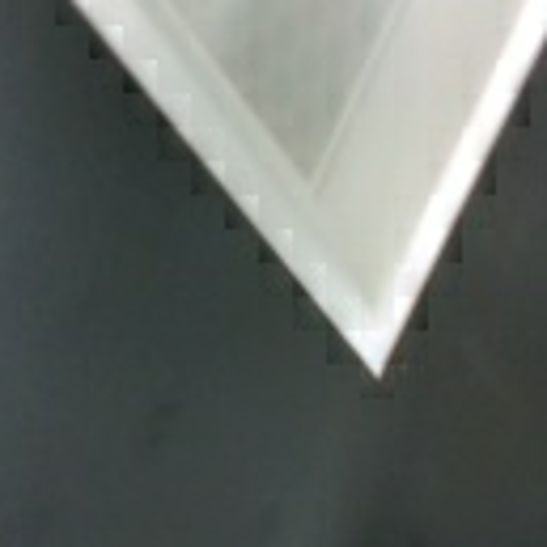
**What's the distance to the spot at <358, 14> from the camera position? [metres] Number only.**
0.142

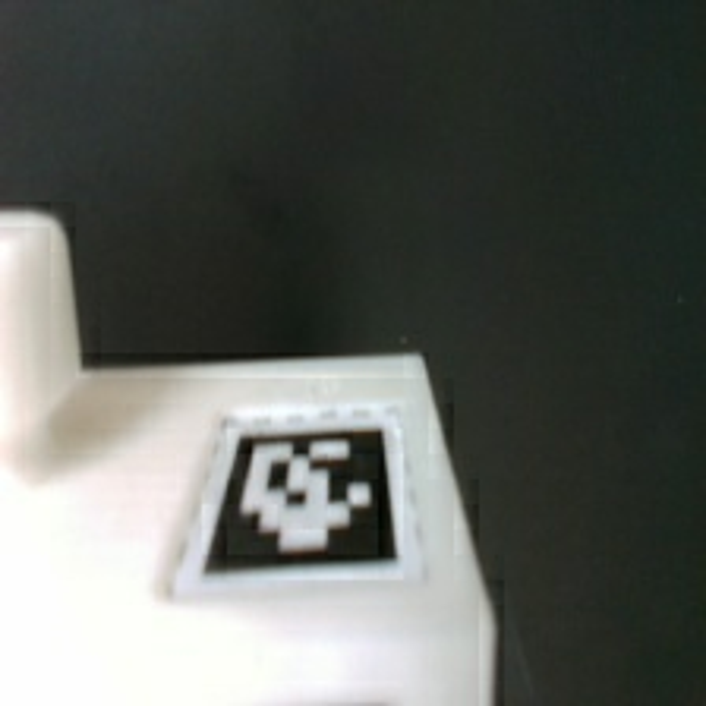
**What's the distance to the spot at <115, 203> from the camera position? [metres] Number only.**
0.119

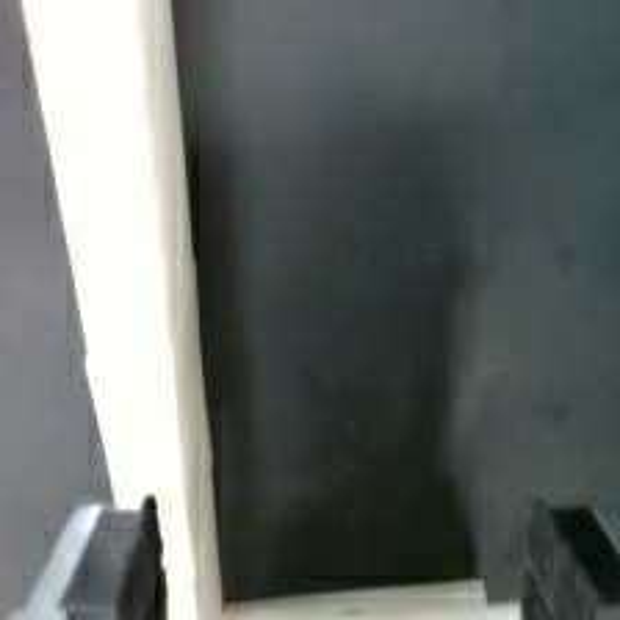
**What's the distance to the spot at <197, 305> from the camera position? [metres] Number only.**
0.146

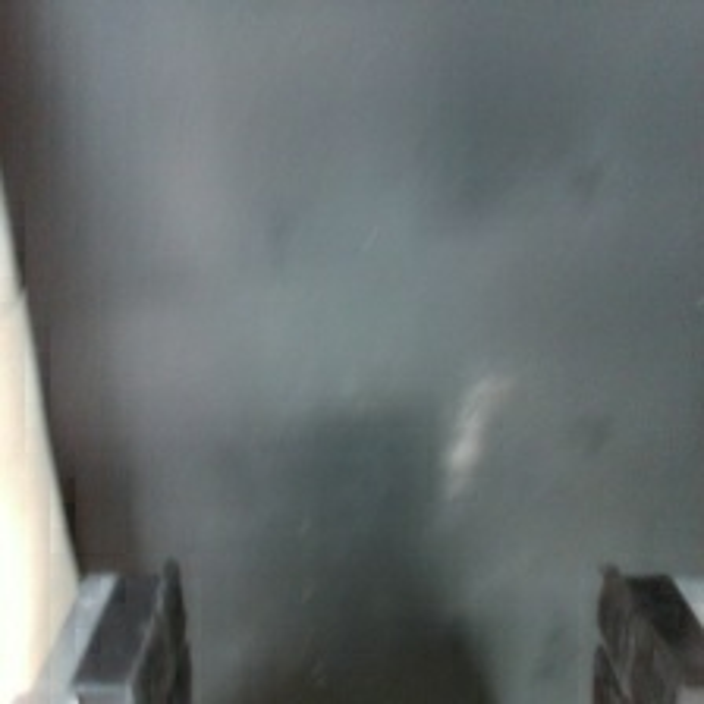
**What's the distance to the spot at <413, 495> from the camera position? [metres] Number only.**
0.125

